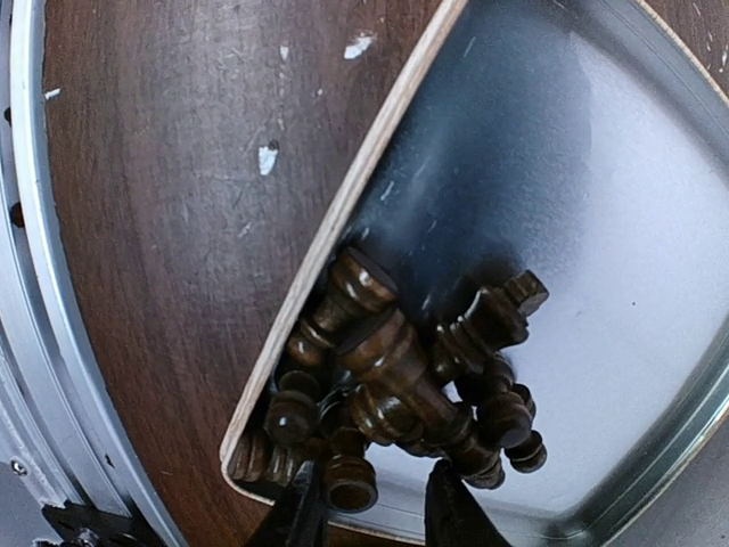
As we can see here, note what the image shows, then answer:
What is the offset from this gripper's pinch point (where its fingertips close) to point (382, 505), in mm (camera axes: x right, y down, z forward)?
(2, 23, 20)

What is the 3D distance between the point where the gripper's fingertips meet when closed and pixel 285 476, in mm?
25

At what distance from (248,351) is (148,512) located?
10.7 centimetres

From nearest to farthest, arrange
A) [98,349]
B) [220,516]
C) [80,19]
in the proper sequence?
[80,19], [98,349], [220,516]

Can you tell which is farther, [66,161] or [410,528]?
[410,528]

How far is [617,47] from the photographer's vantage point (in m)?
0.073

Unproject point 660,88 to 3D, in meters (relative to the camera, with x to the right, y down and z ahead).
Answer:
(0.078, -0.049, 0.076)

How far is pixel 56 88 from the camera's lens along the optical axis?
0.240ft

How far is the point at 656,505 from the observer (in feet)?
0.458

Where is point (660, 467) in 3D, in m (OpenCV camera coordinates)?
(0.124, 0.084, 0.118)

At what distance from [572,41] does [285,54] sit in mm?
68

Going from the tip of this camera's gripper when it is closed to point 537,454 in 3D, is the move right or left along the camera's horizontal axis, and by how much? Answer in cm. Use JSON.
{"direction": "right", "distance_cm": 4.6}

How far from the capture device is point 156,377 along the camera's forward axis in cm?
10.2

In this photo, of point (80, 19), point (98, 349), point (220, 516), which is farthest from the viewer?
point (220, 516)

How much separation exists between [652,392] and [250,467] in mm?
135

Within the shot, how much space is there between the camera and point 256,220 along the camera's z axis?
0.088 m

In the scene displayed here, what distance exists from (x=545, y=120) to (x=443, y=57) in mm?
28

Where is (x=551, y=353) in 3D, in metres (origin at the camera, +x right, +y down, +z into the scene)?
(0.052, 0.024, 0.101)

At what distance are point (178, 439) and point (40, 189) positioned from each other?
91mm

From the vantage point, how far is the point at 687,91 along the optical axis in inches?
2.96

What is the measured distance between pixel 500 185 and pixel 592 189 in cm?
2.6

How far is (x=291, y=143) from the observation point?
8.2 centimetres

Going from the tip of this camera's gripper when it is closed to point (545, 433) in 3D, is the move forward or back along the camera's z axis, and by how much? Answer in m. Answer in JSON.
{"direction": "forward", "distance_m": 0.020}

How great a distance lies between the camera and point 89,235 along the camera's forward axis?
0.087 metres

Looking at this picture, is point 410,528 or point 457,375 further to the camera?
point 410,528

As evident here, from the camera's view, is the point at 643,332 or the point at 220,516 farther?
the point at 220,516

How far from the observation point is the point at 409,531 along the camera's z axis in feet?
0.365
